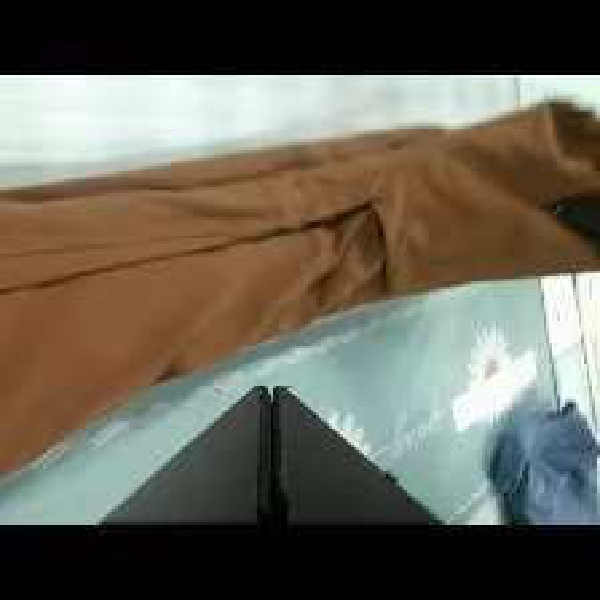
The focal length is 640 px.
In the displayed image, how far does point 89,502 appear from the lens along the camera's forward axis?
1.241 ft

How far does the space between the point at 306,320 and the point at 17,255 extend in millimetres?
240

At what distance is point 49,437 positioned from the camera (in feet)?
1.17

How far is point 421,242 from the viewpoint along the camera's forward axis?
51.5cm

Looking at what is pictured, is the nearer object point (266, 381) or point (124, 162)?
point (124, 162)

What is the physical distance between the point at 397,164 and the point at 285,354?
179mm

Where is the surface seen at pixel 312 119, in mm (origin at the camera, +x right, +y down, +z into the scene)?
(28, -163, 547)

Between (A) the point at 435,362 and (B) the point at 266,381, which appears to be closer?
(B) the point at 266,381

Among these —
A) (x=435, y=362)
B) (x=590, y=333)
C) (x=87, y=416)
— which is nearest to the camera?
(x=87, y=416)

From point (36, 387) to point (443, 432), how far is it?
0.46m

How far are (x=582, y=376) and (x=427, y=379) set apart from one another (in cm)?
45.7

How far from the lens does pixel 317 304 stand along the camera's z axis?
0.52 meters

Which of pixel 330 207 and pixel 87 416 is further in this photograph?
pixel 330 207

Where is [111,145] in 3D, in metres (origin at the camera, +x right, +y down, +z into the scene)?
(-0.105, -0.103, 0.402)

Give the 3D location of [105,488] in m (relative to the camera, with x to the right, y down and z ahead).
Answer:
(-0.104, 0.108, 0.386)

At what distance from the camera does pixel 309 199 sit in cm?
50.3

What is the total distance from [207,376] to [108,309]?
0.326 ft

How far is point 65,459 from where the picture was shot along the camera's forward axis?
0.37m

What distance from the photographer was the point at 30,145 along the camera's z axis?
1.193ft

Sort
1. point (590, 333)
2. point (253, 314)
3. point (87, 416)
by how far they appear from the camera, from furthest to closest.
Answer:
point (590, 333) > point (253, 314) > point (87, 416)

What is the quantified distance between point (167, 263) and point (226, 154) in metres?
0.11

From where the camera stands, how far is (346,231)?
527 millimetres

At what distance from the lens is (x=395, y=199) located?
0.52m
